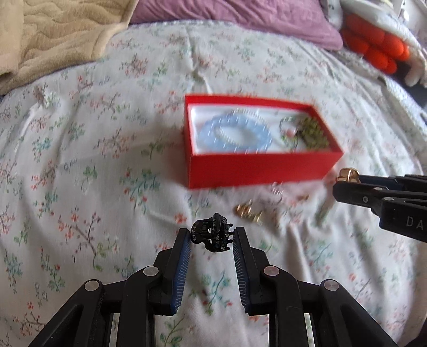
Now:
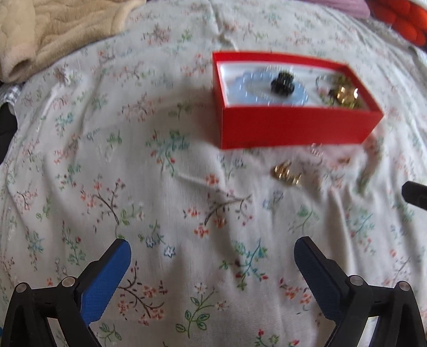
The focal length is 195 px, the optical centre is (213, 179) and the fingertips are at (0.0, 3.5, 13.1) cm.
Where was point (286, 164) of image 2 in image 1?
[247, 204]
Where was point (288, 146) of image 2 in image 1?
[251, 185]
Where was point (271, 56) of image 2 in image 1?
[239, 99]
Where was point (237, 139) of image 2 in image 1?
[203, 181]
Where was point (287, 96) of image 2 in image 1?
[252, 140]
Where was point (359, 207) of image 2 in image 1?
[317, 239]
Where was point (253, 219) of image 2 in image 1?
[217, 254]
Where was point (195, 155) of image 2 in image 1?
[165, 195]
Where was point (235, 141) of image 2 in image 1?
[201, 182]
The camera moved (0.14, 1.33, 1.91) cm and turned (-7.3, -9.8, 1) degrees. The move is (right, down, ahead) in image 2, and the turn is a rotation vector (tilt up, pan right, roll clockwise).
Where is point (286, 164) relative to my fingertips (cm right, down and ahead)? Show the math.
Same point in image 1: (247, 204)
Lens distortion: small
With the camera's turn undone = (247, 204) rotated by (7.3, 9.8, -1) degrees = (283, 179)
Parallax in y = 179 − 164 = 15 px
Pixels from centre = 179 − 179 = 0 px
Depth = (focal length × move down − pixels from centre × move ahead) ÷ parallax = (195 × 1.33 − 0 × 1.91) ÷ 15 = (259.35 − 0) ÷ 15 = 259.35 ÷ 15 = 17.3 cm
Right of the camera ≈ 6.8 cm
Down from the camera ≈ -1.4 cm
Offset = (right, down, depth) − fingertips = (6.8, -1.4, 17.3) − (0.0, 3.5, 13.1) = (6.8, -4.9, 4.2) cm
Between the fingers? no
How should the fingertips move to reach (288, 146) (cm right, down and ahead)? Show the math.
Same point in image 1: (251, 185)
Lens distortion: too large to triangulate
Estimated depth ≈ 18.6 cm
Right of the camera ≈ 7.6 cm
Down from the camera ≈ -3.4 cm
Offset = (right, down, depth) − fingertips = (7.6, -3.4, 18.6) − (0.0, 3.5, 13.1) = (7.6, -6.9, 5.5) cm
Between the fingers? no
